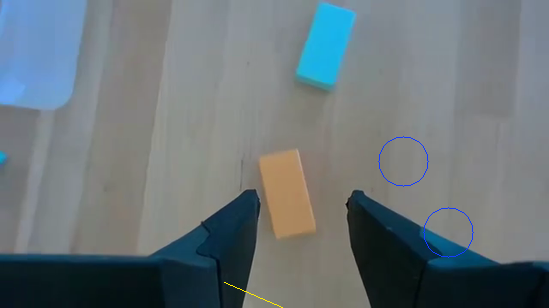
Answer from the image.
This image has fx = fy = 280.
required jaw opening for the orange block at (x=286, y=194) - 32 millimeters
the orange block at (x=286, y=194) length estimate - 63 millimeters
